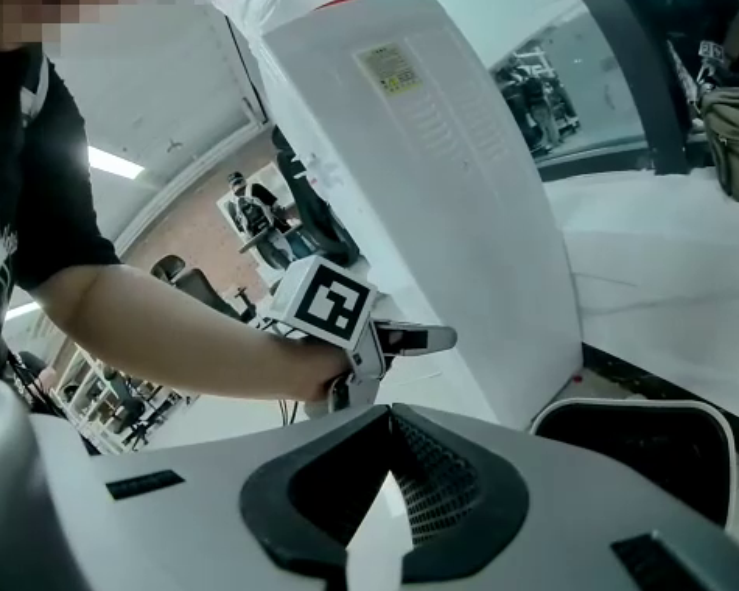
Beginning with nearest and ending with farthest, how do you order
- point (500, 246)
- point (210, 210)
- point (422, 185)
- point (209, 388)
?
point (209, 388)
point (422, 185)
point (500, 246)
point (210, 210)

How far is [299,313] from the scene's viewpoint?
0.19 m

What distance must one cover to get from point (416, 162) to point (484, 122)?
0.13 metres

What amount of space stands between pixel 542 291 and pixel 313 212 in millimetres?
1152

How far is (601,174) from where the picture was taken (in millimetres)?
362

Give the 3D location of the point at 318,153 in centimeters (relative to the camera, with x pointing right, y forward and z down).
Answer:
(-7.1, 28.2, -18.8)

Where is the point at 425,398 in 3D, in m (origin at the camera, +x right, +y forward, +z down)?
(0.177, 0.717, 0.338)

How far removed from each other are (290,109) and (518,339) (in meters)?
0.50

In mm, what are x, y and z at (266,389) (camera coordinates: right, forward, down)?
(-88, 188, 80)

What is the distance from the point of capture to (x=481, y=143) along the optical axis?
26.2 centimetres

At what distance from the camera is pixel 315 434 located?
8.0 centimetres

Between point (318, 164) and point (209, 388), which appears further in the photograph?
point (318, 164)

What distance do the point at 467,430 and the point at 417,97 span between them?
1.088 ft

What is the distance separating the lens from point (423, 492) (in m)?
0.08

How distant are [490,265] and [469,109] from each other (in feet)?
0.72

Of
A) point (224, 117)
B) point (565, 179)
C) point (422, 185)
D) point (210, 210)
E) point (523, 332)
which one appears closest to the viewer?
point (422, 185)

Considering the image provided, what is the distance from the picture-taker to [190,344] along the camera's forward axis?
163 millimetres

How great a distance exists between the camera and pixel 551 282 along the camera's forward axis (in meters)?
0.35

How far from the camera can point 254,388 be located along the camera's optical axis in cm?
18.4

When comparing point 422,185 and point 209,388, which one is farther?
point 422,185

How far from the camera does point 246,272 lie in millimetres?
3480

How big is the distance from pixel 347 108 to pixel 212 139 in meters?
4.09

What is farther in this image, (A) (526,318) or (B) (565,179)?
(B) (565,179)
